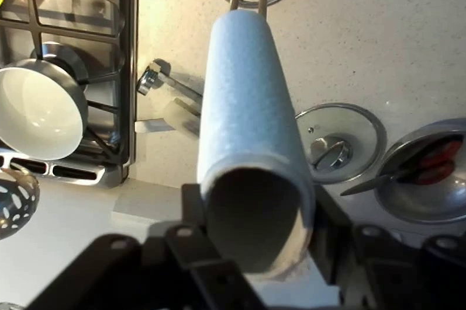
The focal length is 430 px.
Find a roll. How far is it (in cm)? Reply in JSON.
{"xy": [242, 75], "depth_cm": 20.1}
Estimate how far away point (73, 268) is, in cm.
10.8
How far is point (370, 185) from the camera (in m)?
0.710
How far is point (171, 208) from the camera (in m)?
0.846
